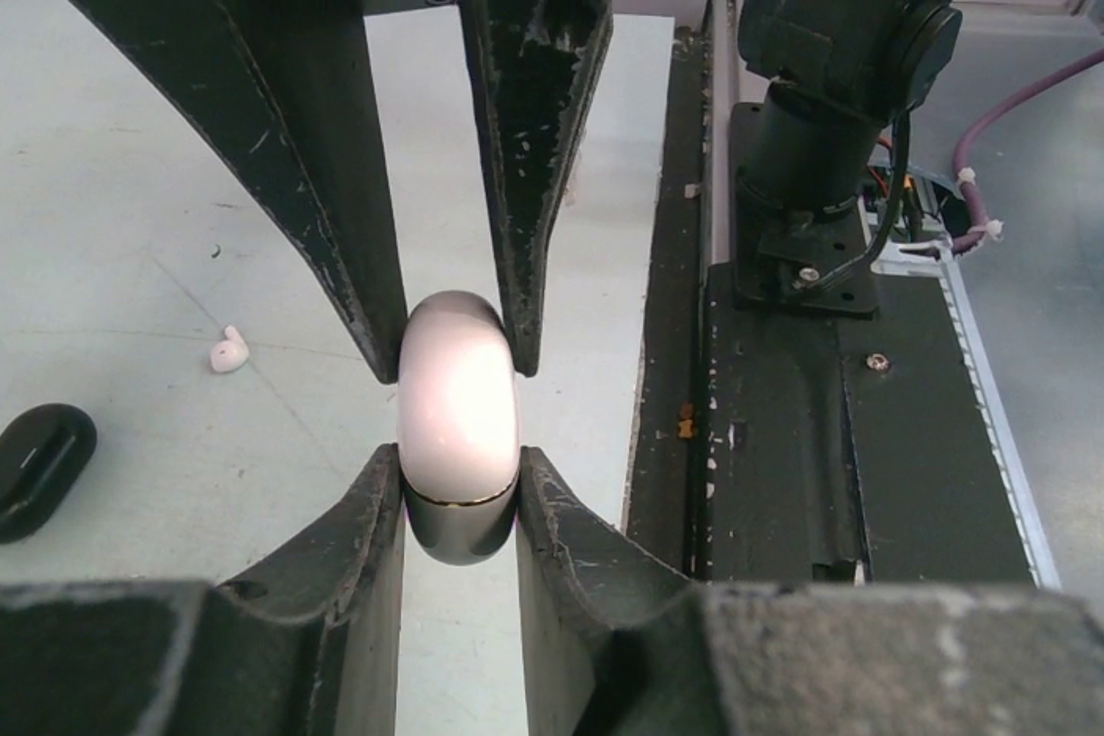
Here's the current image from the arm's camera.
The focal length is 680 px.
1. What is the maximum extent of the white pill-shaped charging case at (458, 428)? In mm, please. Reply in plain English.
About 53 millimetres.
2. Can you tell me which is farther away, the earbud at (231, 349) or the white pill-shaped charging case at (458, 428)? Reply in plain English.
The earbud, by depth.
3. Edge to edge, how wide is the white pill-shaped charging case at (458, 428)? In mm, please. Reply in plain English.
21 millimetres wide.
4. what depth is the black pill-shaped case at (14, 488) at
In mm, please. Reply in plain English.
About 276 millimetres from the camera.
